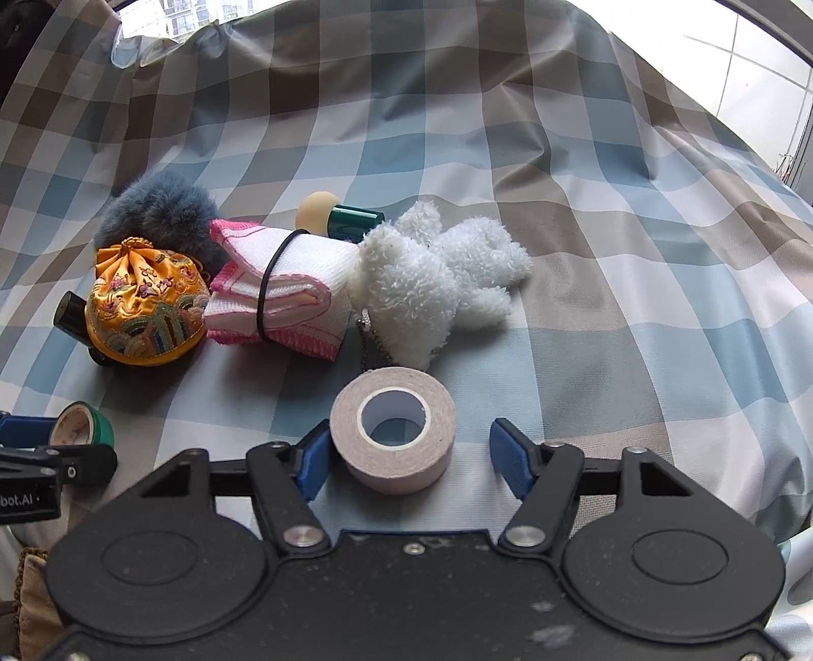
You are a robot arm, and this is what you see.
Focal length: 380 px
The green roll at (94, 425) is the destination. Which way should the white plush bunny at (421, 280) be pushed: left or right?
Left
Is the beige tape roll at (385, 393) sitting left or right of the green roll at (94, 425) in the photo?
Right
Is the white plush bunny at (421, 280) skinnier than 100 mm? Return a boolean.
True
